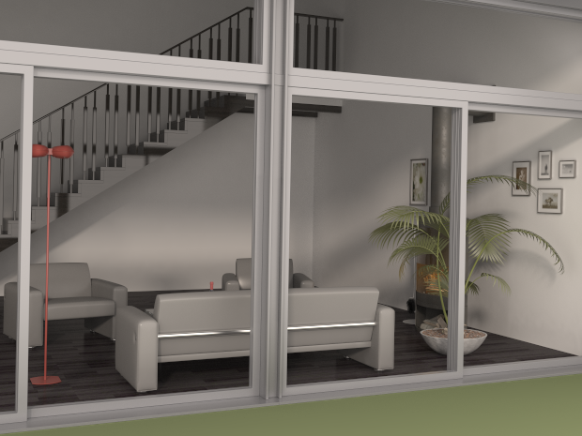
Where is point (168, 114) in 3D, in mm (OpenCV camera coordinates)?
(-1651, -1403, 11438)

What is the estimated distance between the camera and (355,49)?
11966 mm

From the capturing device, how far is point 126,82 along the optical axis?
556 cm

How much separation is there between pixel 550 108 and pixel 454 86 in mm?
981

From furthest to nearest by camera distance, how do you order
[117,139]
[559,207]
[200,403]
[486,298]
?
1. [117,139]
2. [486,298]
3. [559,207]
4. [200,403]

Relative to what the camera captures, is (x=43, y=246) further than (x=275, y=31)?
Yes

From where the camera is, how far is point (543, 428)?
17.0 feet

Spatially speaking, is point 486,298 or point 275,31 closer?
point 275,31

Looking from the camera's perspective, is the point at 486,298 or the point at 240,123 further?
the point at 240,123

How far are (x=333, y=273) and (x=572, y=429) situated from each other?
24.8 feet

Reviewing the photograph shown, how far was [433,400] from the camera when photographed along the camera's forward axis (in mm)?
5902

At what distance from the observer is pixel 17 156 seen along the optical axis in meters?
10.7

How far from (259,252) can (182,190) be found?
6778 mm

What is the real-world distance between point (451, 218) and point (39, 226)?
617 centimetres

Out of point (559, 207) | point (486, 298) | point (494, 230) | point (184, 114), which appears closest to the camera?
point (559, 207)

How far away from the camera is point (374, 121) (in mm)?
11412

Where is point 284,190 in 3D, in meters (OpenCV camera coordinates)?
(-0.04, -0.19, 5.86)

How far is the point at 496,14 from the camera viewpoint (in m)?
8.78

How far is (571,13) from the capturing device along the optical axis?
6.82 m

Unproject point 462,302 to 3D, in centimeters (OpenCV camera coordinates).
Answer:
(135, 67, 651)

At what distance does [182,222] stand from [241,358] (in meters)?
5.41

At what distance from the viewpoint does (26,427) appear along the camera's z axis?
5.21 meters

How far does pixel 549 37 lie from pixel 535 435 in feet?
14.4
